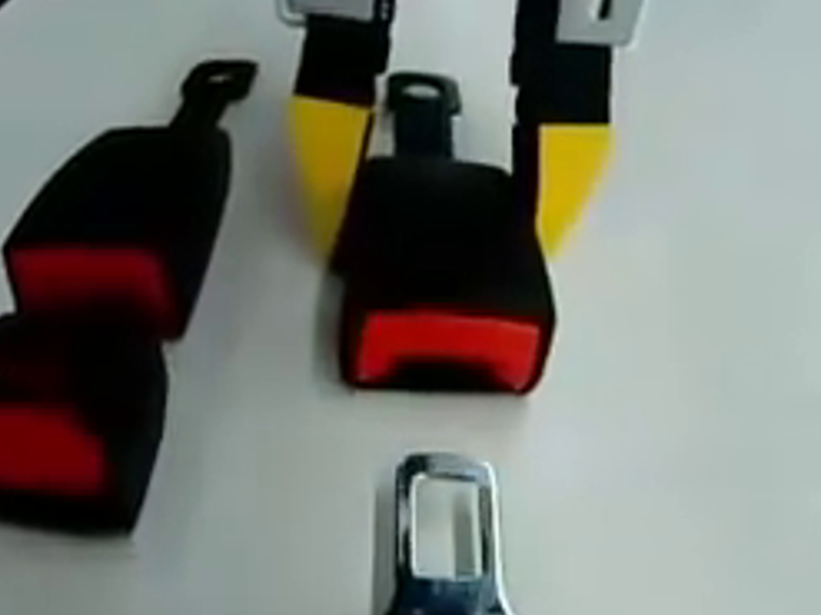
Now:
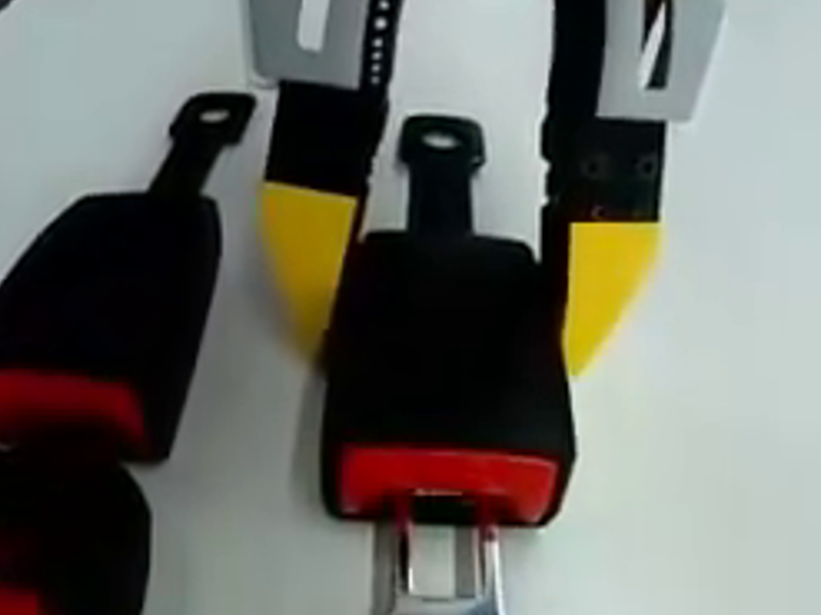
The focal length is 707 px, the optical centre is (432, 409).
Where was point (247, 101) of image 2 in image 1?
[250, 65]
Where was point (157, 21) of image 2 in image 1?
[166, 2]
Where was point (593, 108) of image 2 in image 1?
[553, 35]
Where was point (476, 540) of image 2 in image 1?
[455, 400]
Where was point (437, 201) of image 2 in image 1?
[420, 136]
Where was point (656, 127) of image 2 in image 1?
[603, 51]
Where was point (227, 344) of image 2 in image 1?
[236, 251]
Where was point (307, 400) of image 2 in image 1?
[321, 294]
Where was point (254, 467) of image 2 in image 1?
[259, 345]
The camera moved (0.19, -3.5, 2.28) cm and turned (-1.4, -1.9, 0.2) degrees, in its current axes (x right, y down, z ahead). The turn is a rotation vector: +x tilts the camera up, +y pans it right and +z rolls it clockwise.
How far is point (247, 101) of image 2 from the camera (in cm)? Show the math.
Same point in image 1: (250, 65)
Lens distortion: too large to triangulate
Depth by eye ~ 24.0 cm
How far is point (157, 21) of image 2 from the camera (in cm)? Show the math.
Same point in image 1: (166, 2)
Lens distortion: too large to triangulate
Depth by eye ~ 28.7 cm
